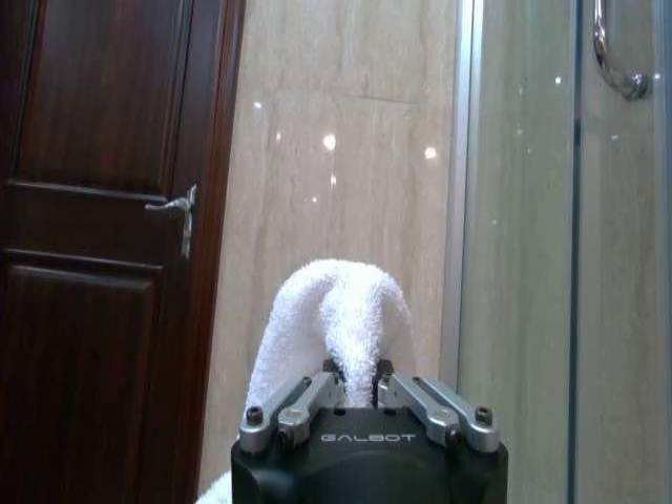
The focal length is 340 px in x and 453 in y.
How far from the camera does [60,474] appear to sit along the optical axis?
0.828 m

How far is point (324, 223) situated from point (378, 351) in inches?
22.99

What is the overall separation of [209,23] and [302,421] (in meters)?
1.013

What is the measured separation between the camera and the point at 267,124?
0.787 m

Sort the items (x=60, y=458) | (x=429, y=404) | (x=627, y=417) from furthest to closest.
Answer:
(x=60, y=458), (x=627, y=417), (x=429, y=404)

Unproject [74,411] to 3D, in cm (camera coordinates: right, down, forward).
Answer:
(-67.0, 28.2, 83.7)

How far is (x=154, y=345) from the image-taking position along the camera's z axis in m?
0.842

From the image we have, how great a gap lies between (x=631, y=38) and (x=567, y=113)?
7.3 cm

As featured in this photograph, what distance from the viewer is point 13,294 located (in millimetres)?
857

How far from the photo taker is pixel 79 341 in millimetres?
848

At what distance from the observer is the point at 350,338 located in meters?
0.189

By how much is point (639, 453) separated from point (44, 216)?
1.205 metres

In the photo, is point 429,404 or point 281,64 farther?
point 281,64

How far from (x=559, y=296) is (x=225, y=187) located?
0.657m

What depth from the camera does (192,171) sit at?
34.56 inches

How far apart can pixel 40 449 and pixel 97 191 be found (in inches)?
19.76

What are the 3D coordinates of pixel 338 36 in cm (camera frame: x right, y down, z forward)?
(-0.6, -40.3, 80.5)

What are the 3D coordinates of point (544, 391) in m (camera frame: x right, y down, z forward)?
(0.237, 0.114, 0.393)

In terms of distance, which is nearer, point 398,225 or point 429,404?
point 429,404

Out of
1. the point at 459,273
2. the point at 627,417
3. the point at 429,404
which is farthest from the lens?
the point at 459,273

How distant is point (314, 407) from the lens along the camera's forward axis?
0.142m

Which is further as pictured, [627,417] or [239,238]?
[239,238]

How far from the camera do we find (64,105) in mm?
900
